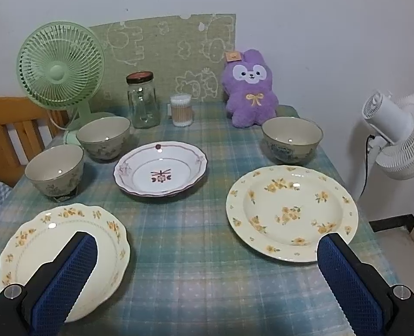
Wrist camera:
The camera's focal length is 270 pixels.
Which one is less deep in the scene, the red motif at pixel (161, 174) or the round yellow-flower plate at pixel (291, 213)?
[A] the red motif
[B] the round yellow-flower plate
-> B
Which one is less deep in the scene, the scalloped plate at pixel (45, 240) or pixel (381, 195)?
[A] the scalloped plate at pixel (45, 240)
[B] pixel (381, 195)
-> A
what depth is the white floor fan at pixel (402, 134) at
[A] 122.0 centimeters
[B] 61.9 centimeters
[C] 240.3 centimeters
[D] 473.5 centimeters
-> B
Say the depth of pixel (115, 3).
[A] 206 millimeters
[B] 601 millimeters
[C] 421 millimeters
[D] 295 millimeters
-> B
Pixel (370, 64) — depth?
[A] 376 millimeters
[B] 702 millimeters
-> B
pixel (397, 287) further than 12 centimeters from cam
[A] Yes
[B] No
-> B
